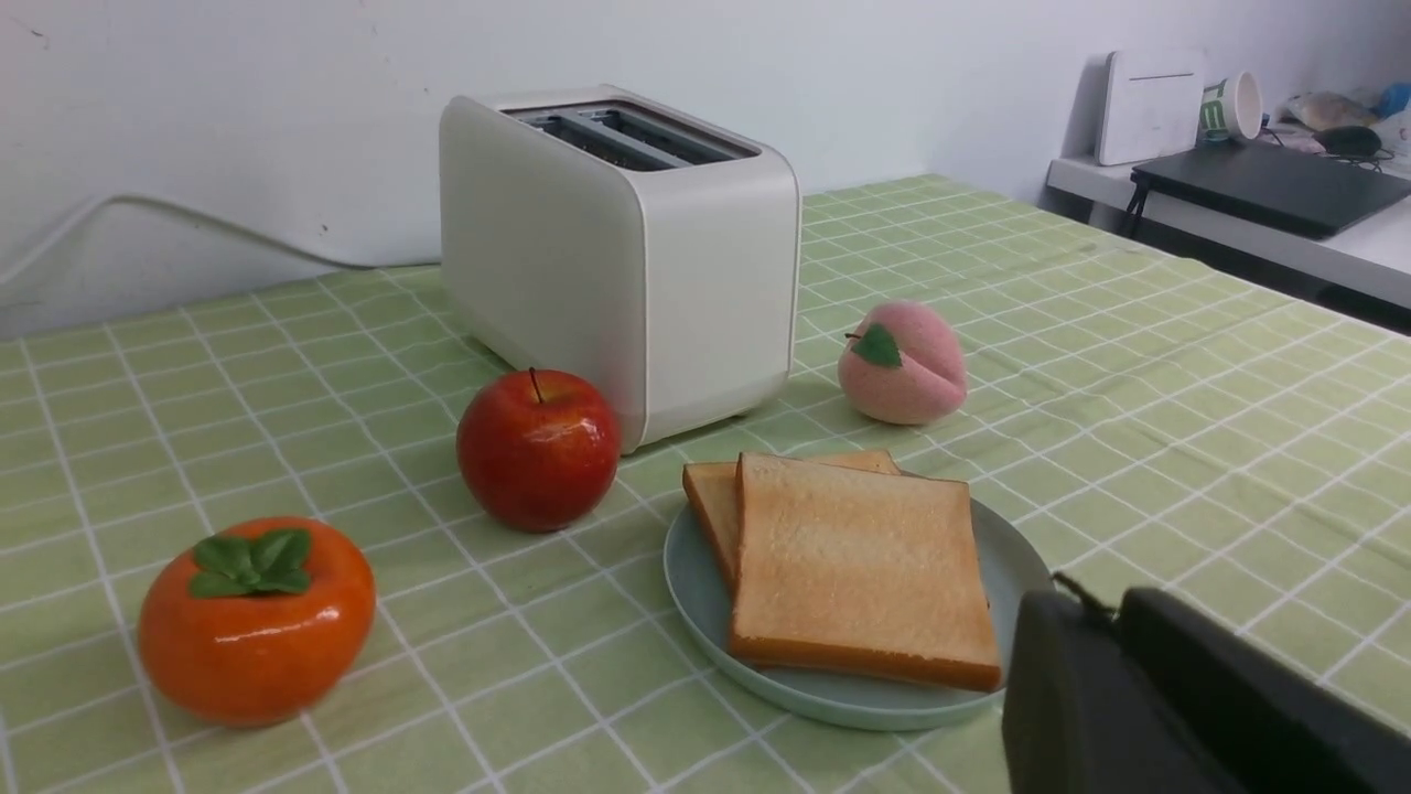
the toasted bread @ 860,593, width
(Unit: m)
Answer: ~0.108 meters
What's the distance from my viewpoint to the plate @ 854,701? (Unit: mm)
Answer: ~407 millimeters
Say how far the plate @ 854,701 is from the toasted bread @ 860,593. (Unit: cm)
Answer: ~4.5 centimeters
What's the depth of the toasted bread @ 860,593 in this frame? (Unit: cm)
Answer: ~42.4 centimeters
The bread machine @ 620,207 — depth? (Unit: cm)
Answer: ~48.9 centimeters
